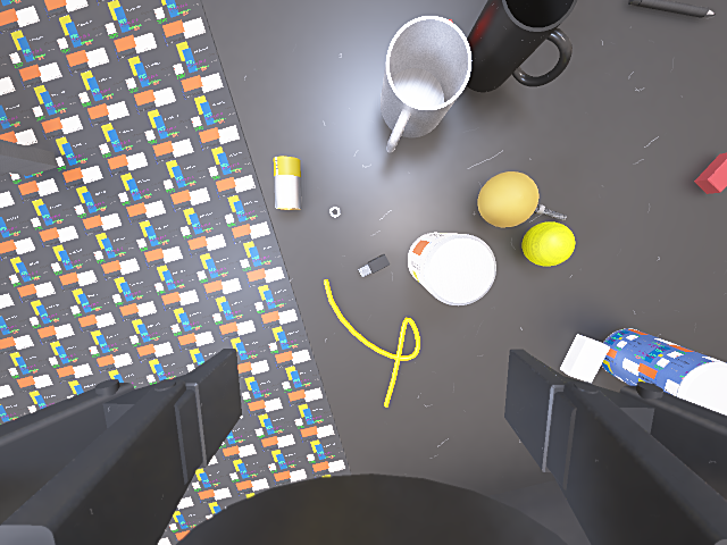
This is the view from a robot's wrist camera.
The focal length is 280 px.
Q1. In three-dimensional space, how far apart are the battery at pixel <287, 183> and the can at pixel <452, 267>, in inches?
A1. Close to 8.6 inches.

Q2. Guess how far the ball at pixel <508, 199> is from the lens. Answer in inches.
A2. 12.3 inches, roughly.

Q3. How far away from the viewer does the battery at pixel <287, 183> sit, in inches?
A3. Somewhere near 13.4 inches.

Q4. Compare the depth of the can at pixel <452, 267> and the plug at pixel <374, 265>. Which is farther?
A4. It's the plug.

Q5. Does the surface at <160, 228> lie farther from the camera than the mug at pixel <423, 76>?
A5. yep

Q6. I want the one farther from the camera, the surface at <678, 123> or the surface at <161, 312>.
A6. The more distant is the surface at <161, 312>.

